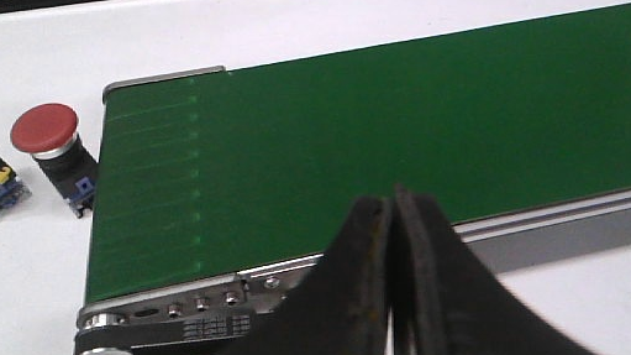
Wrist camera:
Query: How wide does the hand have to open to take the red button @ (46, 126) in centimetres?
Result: 3.8 cm
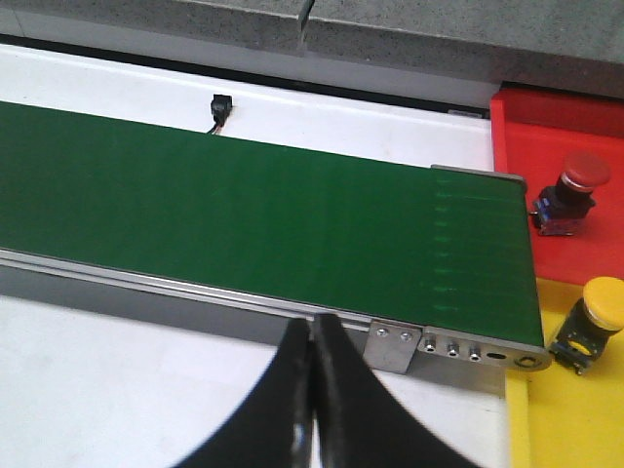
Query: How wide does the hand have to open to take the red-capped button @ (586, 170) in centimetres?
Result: 3.6 cm
